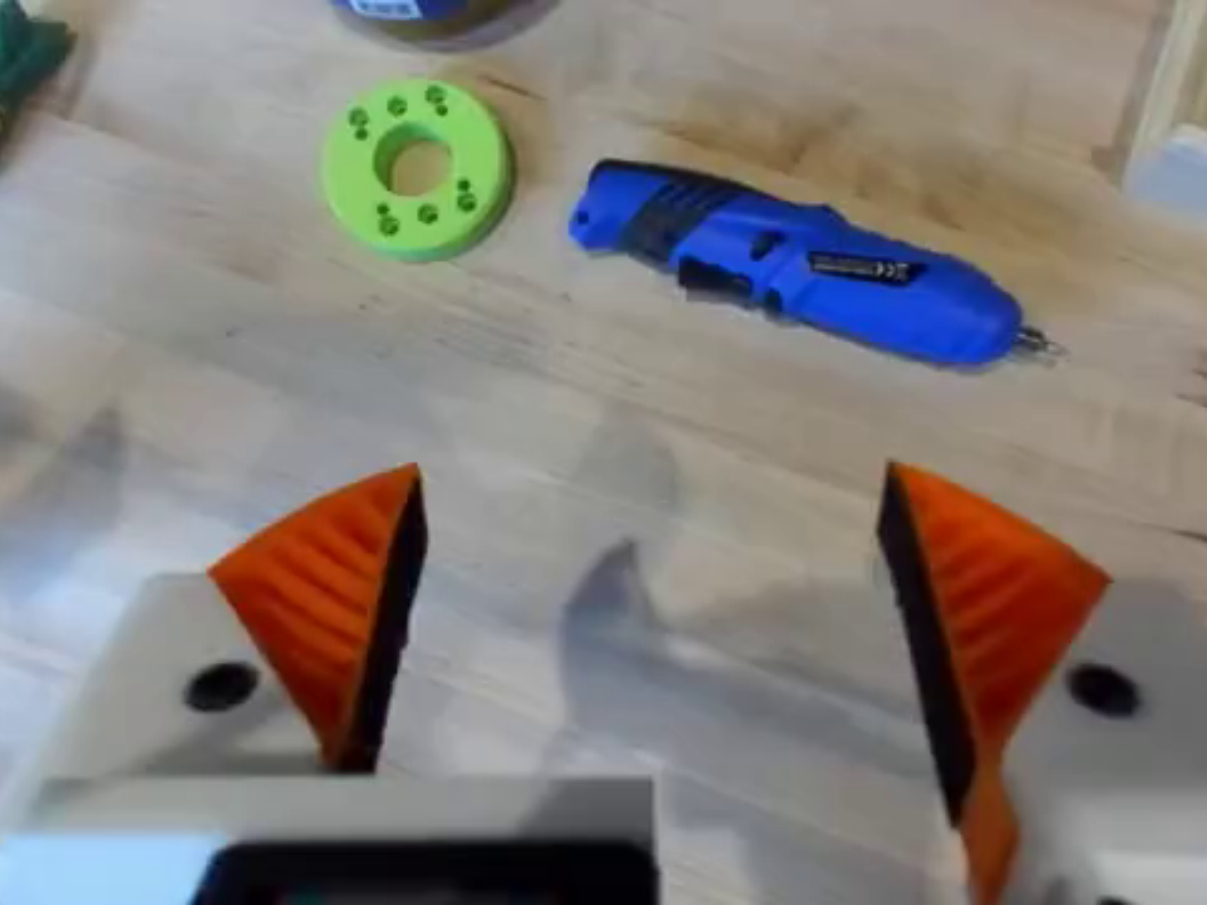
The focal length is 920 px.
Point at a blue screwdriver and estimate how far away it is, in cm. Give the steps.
Position in the image: (770, 252)
Opposite edges: (583, 199), (1042, 332)
Apparent size = √((1042 − 583)² + (332 − 199)²) = 478 px
Real size ≈ 22.2 cm
Depth = focal length × real size ÷ apparent size = 920 × 22.2 ÷ 478 = 42.7 cm
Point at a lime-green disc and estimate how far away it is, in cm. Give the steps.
Position in the image: (418, 227)
Opposite edges: (352, 104), (482, 234)
Apparent size = √((482 − 352)² + (234 − 104)²) = 184 px
Real size ≈ 9.1 cm
Depth = focal length × real size ÷ apparent size = 920 × 9.1 ÷ 184 = 45.5 cm
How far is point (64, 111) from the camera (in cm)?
47.3
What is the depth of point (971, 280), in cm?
39.5
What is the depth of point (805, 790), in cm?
40.6
